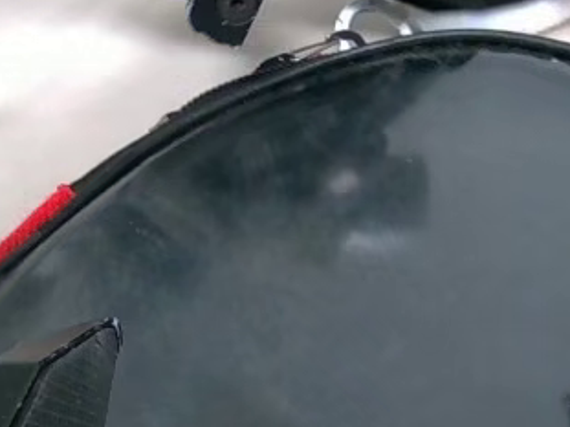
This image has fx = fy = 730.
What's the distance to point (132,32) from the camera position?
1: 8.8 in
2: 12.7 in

1

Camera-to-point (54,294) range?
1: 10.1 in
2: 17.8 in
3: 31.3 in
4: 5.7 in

4

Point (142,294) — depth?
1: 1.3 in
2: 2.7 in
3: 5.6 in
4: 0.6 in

3

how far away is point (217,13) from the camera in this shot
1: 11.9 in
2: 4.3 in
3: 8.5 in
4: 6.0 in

4

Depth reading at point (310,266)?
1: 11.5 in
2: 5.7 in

2

